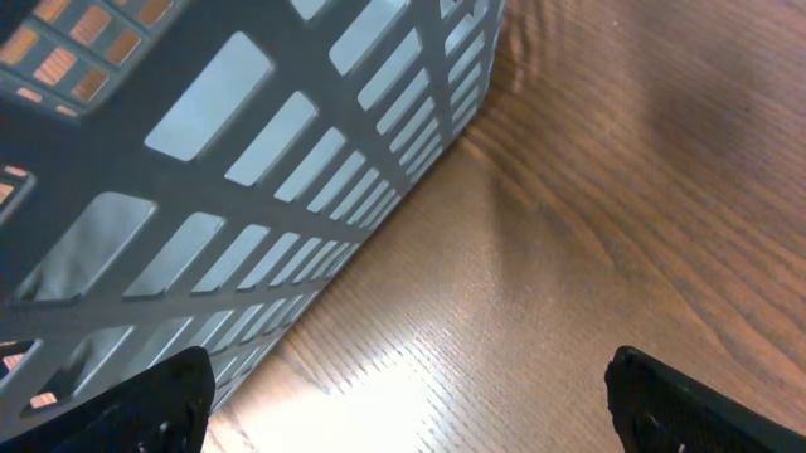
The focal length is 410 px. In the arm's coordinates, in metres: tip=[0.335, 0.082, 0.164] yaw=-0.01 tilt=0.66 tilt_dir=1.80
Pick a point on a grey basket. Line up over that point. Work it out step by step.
Grey basket: at (228, 127)
Where the gripper would land: (451, 328)
Gap right in the picture: about -0.029 m
Gap up in the picture: about 0.050 m
Picture right, in the arm's axes = (cos(yaw), sin(yaw)) = (cos(-0.01), sin(-0.01)) = (1.000, -0.010)
Picture up, in the arm's axes = (-sin(yaw), cos(yaw)) = (0.010, 1.000)
Move = gap right * picture right + gap up * picture up = -0.029 * (1.000, -0.010) + 0.050 * (0.010, 1.000) = (-0.029, 0.050) m
New position = tip + move = (0.335, 0.082) + (-0.029, 0.050) = (0.306, 0.132) m
Distance to move = sqrt((-0.029)^2 + 0.050^2) = 0.058 m
Already lined up (within 0.02 m)? 0.058 >= 0.02, so no
